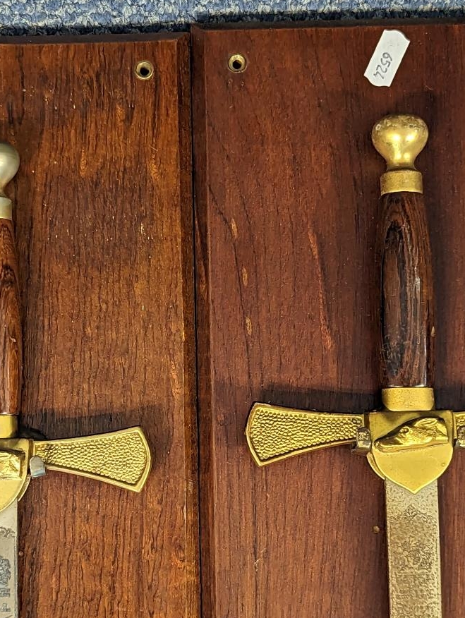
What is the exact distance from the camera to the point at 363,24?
0.75m

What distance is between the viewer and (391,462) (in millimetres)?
657

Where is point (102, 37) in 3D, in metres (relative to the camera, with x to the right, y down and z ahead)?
(-0.11, -0.22, 0.75)

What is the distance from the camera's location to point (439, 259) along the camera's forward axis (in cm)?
72

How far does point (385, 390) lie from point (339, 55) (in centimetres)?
27

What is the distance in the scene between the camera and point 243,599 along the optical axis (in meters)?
0.67

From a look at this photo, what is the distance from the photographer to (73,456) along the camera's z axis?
2.18 ft

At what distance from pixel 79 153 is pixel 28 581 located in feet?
1.11

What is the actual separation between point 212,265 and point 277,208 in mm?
69

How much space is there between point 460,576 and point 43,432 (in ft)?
1.11

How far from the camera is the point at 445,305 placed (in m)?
0.72

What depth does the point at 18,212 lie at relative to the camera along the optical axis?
719mm

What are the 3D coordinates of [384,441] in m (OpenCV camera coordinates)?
(0.11, 0.10, 0.66)

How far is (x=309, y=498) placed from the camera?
2.25 ft

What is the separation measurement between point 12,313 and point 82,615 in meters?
0.24

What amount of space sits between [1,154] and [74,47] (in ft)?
0.41

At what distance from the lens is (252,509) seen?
68 cm

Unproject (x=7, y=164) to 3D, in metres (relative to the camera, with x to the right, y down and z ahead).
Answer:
(-0.17, -0.11, 0.68)
